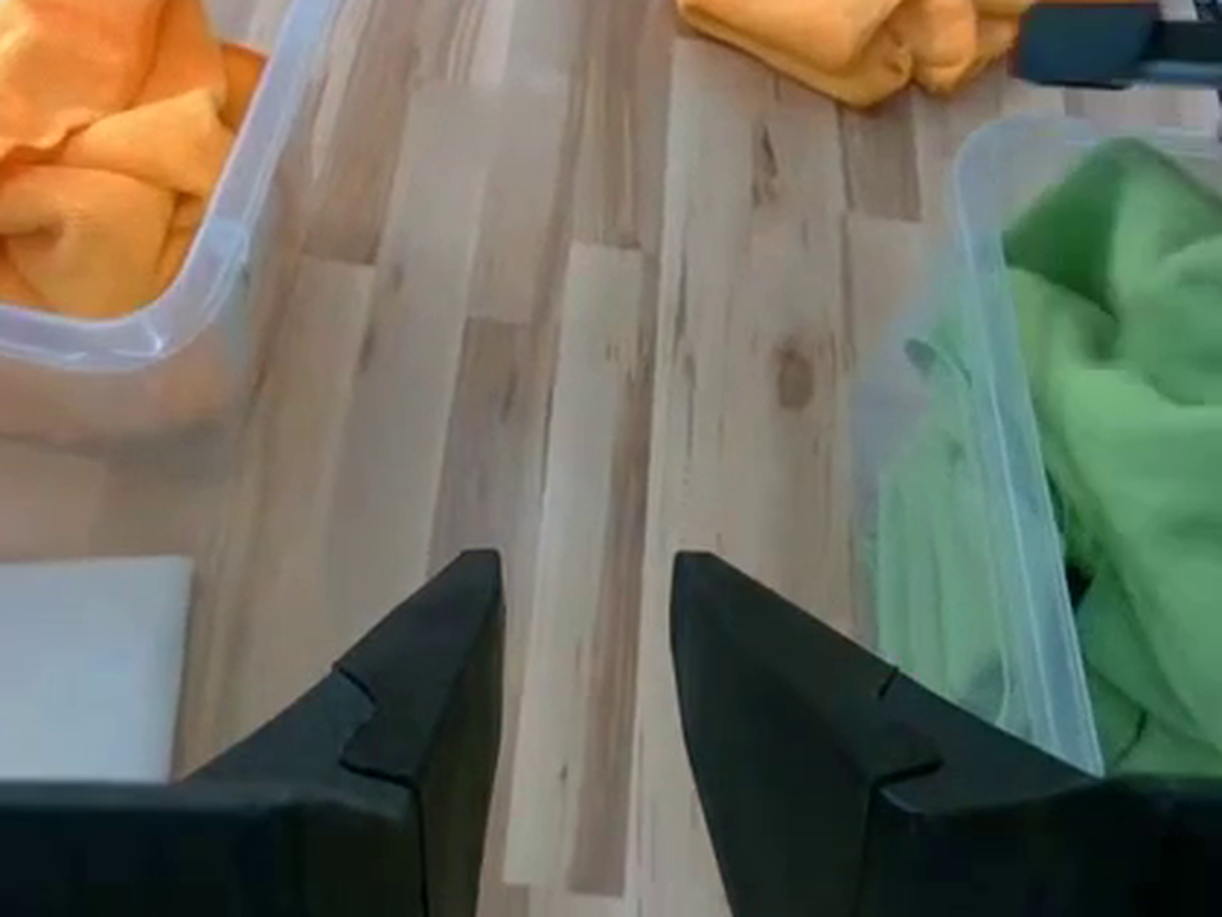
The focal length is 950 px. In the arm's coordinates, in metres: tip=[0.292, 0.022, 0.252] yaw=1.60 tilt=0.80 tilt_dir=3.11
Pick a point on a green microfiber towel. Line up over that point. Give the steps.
Green microfiber towel: pixel (1220, 414)
Going straight down, the gripper lands at: (502, 801)
Offset right in the image ≈ 0.172 m
Offset up in the image ≈ 0.076 m
Image right, in the arm's axes = (cos(yaw), sin(yaw)) = (cos(1.60), sin(1.60)) = (-0.029, 1.000)
Image up, in the arm's axes = (-sin(yaw), cos(yaw)) = (-1.000, -0.029)
Move = offset right × image right + offset up × image up = 0.172 × (-0.029, 1.000) + 0.076 × (-1.000, -0.029) = (-0.081, 0.170) m
Goal = tip + move = (0.292, 0.022) + (-0.081, 0.170) = (0.211, 0.192) m
Distance to move = √((-0.081)² + 0.170²) = 0.188 m
Lined up before the move (within 0.02 m)? 0.188 ≥ 0.02, so no
